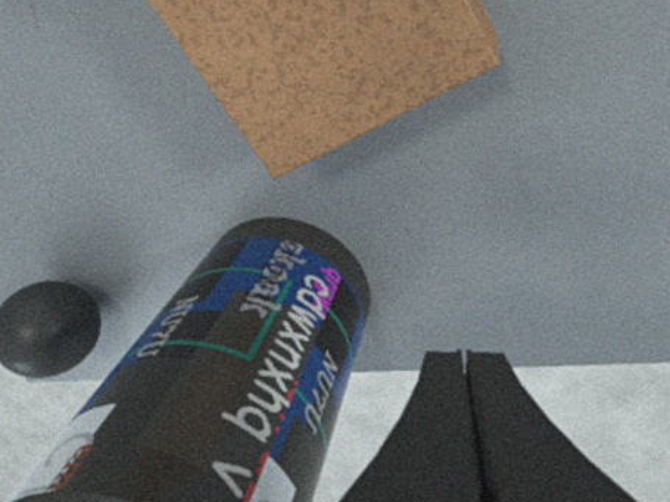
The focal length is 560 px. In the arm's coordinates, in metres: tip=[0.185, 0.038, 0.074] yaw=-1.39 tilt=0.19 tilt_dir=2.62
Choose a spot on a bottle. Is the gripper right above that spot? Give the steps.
Bottle: at (209, 407)
Where the gripper would land: (476, 154)
Offset right in the image ≈ -0.061 m
Offset up in the image ≈ -0.034 m
Image right, in the arm's axes = (cos(yaw), sin(yaw)) = (cos(-1.39), sin(-1.39)) = (0.180, -0.984)
Image up, in the arm's axes = (-sin(yaw), cos(yaw)) = (0.984, 0.180)
Move = offset right × image right + offset up × image up = -0.061 × (0.180, -0.984) + (-0.034) × (0.984, 0.180) = (-0.044, 0.054) m
New position = tip + move = (0.185, 0.038) + (-0.044, 0.054) = (0.141, 0.092) m
Distance to move = √((-0.044)² + 0.054²) = 0.070 m
Lined up (within 0.02 m)? 0.070 ≥ 0.02, so no
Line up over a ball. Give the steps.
Ball: at (44, 329)
Where the gripper would land: (476, 154)
Offset right in the image ≈ -0.161 m
Offset up in the image ≈ -0.071 m
Image right, in the arm's axes = (cos(yaw), sin(yaw)) = (cos(-1.39), sin(-1.39)) = (0.180, -0.984)
Image up, in the arm's axes = (-sin(yaw), cos(yaw)) = (0.984, 0.180)
Move = offset right × image right + offset up × image up = -0.161 × (0.180, -0.984) + (-0.071) × (0.984, 0.180) = (-0.099, 0.146) m
New position = tip + move = (0.185, 0.038) + (-0.099, 0.146) = (0.086, 0.184) m
Distance to move = √((-0.099)² + 0.146²) = 0.176 m
Already lined up (within 0.02 m)? 0.176 ≥ 0.02, so no
